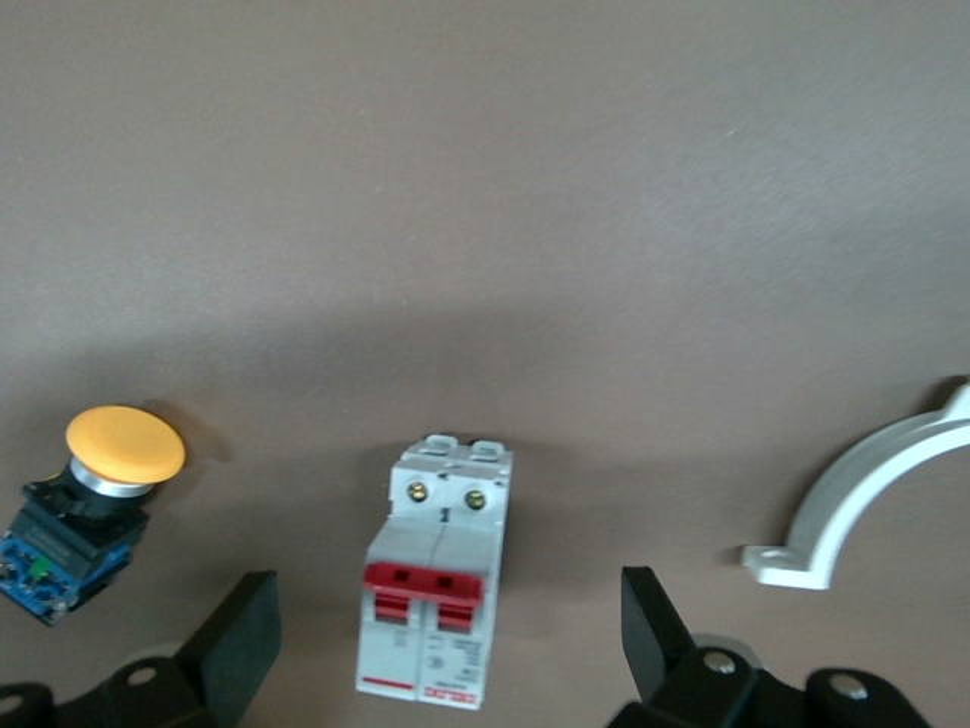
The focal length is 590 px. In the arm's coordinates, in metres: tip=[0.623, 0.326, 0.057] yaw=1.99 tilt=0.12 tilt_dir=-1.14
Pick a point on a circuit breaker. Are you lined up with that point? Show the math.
Circuit breaker: pixel (441, 524)
Where the gripper would land: (450, 580)
Offset right in the picture: about -0.005 m
Offset up in the picture: about 0.010 m
Picture right, in the arm's axes = (cos(yaw), sin(yaw)) = (cos(1.99), sin(1.99)) = (-0.407, 0.913)
Picture up, in the arm's axes = (-sin(yaw), cos(yaw)) = (-0.913, -0.407)
Move = offset right * picture right + offset up * picture up = -0.005 * (-0.407, 0.913) + 0.010 * (-0.913, -0.407) = (-0.007, -0.009) m
Goal = tip + move = (0.623, 0.326) + (-0.007, -0.009) = (0.616, 0.317) m
Length of the move = sqrt((-0.007)^2 + (-0.009)^2) = 0.011 m
Lined up (within 0.02 m)? 0.011 < 0.02, so yes
